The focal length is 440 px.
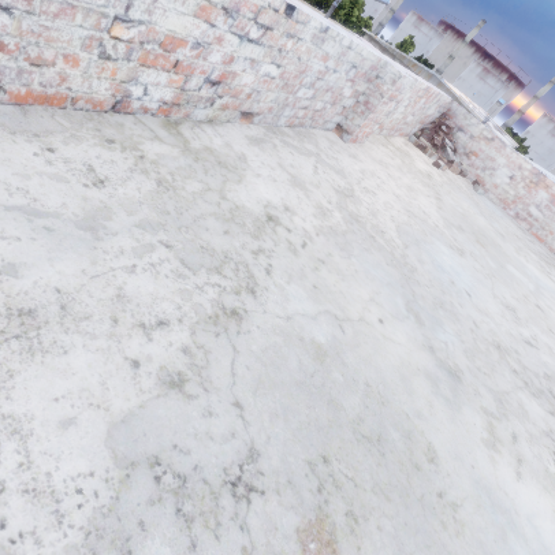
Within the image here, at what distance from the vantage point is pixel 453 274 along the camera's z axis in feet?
12.0

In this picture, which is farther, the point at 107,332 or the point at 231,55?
the point at 231,55

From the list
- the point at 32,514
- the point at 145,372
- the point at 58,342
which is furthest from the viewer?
the point at 145,372

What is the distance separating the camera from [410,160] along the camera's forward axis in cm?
614

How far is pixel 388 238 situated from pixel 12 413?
9.26 feet

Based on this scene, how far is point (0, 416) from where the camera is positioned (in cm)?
90

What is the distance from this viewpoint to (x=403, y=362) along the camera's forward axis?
2.17m

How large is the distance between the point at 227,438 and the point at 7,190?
3.40ft

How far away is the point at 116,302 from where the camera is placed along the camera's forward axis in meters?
1.30

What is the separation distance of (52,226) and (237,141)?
170 cm

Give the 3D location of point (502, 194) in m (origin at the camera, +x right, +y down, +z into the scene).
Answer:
(3.87, -1.46, 8.09)

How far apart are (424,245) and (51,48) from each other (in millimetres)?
3045

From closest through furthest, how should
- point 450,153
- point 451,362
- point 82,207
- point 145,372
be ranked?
point 145,372
point 82,207
point 451,362
point 450,153

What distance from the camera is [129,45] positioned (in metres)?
1.82

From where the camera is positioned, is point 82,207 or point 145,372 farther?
point 82,207

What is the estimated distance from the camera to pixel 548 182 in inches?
305

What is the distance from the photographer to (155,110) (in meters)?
2.28

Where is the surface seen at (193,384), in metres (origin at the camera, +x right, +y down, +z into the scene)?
(-0.25, 0.32, 1.29)

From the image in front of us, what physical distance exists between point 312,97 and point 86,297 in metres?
2.94

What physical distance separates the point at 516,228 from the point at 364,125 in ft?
13.8

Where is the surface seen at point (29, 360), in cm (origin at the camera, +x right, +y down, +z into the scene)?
(-61, 20, 101)

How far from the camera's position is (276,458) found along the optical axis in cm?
130

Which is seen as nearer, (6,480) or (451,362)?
(6,480)
